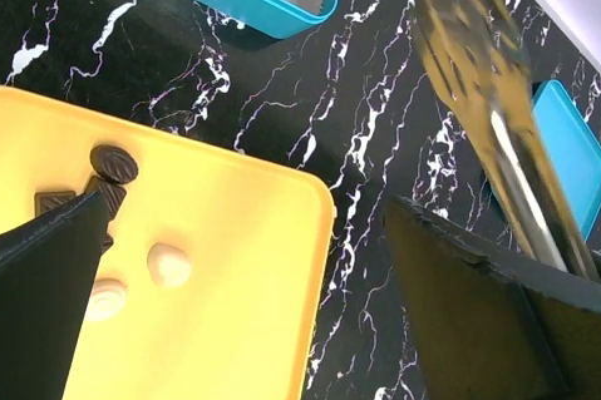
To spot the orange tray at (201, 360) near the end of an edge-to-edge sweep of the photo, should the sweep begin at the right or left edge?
right
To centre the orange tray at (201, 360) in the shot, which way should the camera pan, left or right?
left
